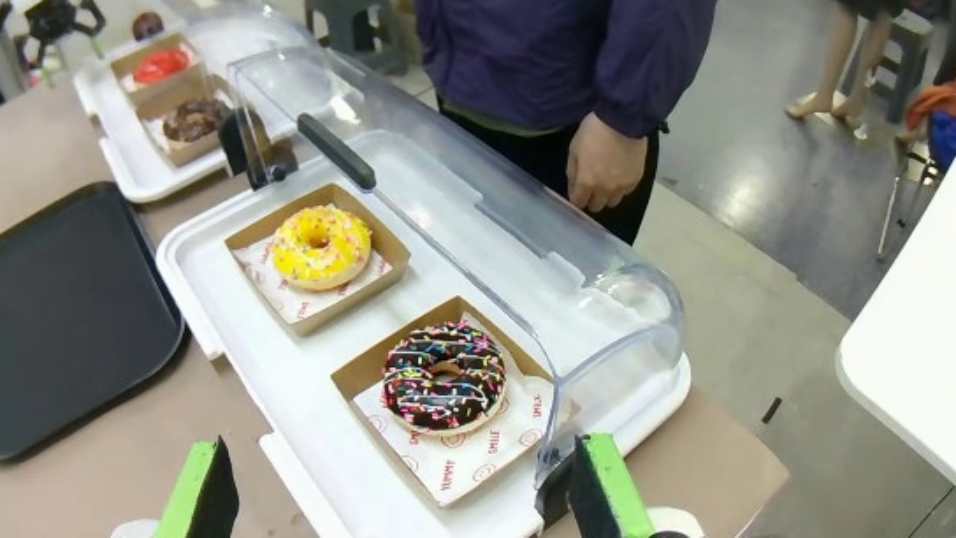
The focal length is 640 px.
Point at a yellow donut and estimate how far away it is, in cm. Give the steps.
Pixel: (324, 245)
Opposite edges: (273, 247), (369, 247)
Span in the image = 369 - 273 = 96 px
Actual span ≈ 9.2 cm
Distance from the camera = focal length · actual span / span in the image = 640 · 9.2 / 96 = 61.3 cm
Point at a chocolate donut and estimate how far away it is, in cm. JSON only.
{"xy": [194, 118], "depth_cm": 77.0}
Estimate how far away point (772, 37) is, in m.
2.544
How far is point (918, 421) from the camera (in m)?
0.429
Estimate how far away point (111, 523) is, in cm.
42.7
